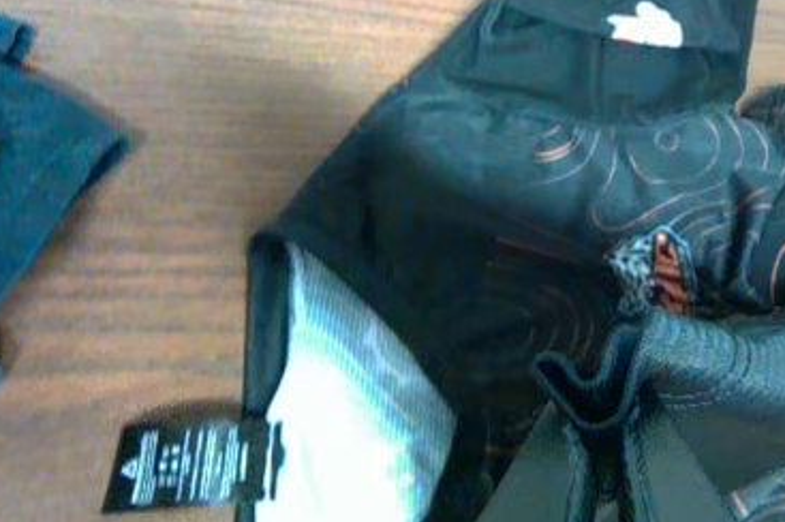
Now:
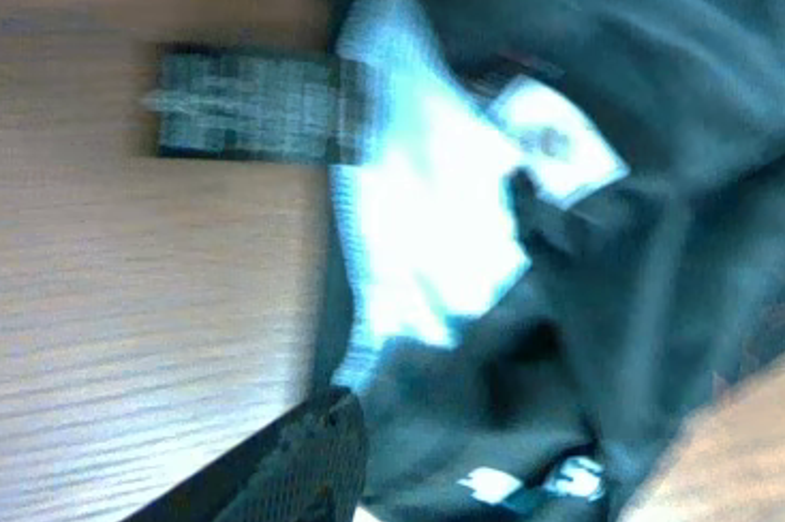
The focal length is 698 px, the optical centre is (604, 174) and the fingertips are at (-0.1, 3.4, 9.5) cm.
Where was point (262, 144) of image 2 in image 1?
[191, 493]
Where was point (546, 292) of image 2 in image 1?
out of view
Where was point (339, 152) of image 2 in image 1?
[251, 492]
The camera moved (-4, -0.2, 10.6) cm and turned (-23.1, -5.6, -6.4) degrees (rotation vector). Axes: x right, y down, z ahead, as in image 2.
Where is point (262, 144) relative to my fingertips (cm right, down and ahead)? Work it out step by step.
Match in image 1: (191, 493)
Lens distortion: small, but there's too little parallax to triangulate reliably
Estimated depth: about 18.4 cm
Right of the camera = (x - centre x) * depth / focal length = (262 - 604) * 18.4 / 698 = -9.0 cm
Down from the camera = (y - centre y) * depth / focal length = (144 - 174) * 18.4 / 698 = -0.8 cm
From the fingertips = (right, down, depth) - fingertips = (-9.0, -0.8, 18.4) - (-0.1, 3.4, 9.5) = (-8.9, -4.2, 8.9) cm
Between the fingers? no
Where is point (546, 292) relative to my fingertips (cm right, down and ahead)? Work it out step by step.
Match in image 1: out of view, so can't triangulate
Estimated depth: about 21.0 cm
Right of the camera = (x - centre x) * depth / focal length = (546 - 604) * 21.0 / 698 = -1.7 cm
Down from the camera = (y - centre y) * depth / focal length = (292 - 174) * 21.0 / 698 = 3.6 cm
From the fingertips = (right, down, depth) - fingertips = (-1.7, 3.6, 21.0) - (-0.1, 3.4, 9.5) = (-1.6, 0.2, 11.5) cm
Between the fingers? no
